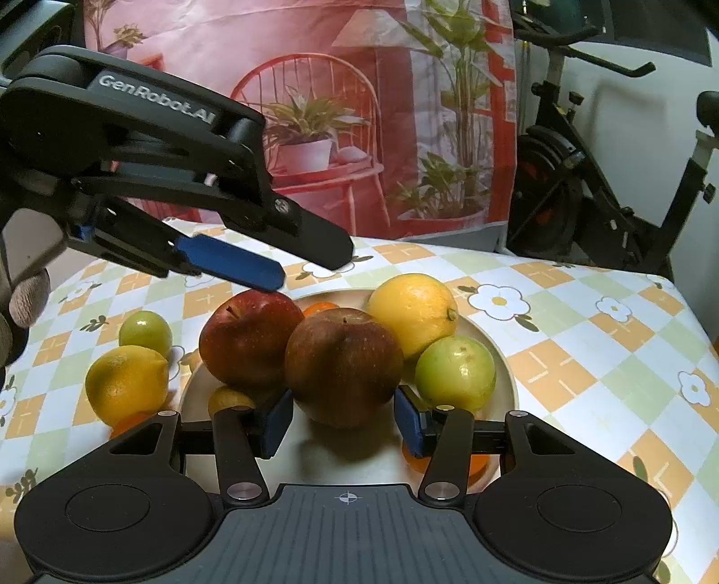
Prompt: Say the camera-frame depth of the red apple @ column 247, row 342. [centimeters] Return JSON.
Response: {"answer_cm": 18.0}

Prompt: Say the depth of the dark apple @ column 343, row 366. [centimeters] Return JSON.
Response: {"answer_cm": 12.5}

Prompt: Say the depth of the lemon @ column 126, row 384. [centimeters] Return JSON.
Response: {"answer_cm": 17.8}

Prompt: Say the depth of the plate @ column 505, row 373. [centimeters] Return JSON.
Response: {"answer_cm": 17.0}

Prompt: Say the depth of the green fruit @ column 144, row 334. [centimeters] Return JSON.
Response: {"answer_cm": 22.5}

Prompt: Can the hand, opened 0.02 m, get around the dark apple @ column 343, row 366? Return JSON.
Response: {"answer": false}

